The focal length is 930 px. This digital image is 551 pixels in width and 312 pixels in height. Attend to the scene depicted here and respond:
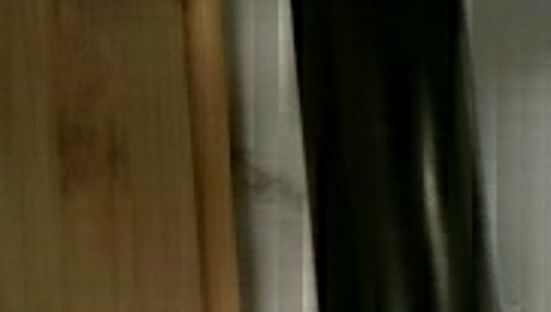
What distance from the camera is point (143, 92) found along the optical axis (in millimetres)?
168

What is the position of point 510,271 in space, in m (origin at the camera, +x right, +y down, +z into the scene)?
(0.048, 0.023, 0.189)

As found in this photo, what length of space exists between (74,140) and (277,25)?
0.079 metres

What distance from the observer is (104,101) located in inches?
6.07

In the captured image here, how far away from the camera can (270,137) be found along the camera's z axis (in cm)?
20.8

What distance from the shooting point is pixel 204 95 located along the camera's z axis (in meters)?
0.193

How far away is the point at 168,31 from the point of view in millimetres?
180

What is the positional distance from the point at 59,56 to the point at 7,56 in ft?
0.046

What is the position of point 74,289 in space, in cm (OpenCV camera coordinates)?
(-3.0, 2.0, 13.9)

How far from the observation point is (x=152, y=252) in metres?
0.165

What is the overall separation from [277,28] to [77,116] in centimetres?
7.6

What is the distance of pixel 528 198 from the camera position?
0.189 meters

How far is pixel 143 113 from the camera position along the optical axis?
16.7 centimetres

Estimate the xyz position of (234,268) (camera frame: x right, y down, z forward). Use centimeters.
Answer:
(-0.8, 2.3, 19.4)

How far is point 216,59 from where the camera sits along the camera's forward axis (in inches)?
7.85

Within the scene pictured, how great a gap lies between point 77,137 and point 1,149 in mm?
20

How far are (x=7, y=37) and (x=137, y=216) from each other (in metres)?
0.043
